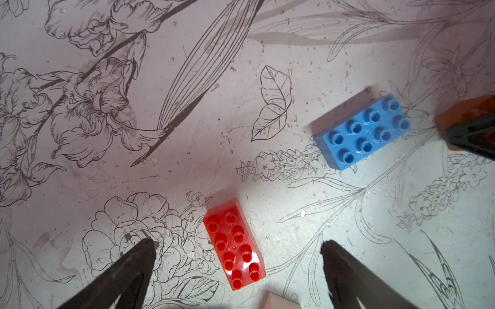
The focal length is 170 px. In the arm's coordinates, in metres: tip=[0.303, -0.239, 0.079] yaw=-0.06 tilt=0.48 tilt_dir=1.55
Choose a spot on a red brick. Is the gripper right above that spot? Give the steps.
Red brick: pixel (234, 244)
Spot straight below the gripper: (241, 216)
Error right in the image ≈ -0.006 m
Error up in the image ≈ -0.022 m
Image right, in the arm's axes = (cos(yaw), sin(yaw)) = (cos(-0.06), sin(-0.06)) = (0.998, -0.060)
Image up, in the arm's axes = (-sin(yaw), cos(yaw)) = (0.060, 0.998)
Move = error right × image right + error up × image up = -0.006 × (0.998, -0.060) + (-0.022) × (0.060, 0.998) = (-0.007, -0.022) m
Target = tip + move = (0.303, -0.239) + (-0.007, -0.022) = (0.296, -0.261) m
Length of the move = √((-0.007)² + (-0.022)²) = 0.023 m
Lined up (within 0.02 m)? 0.023 ≥ 0.02, so no
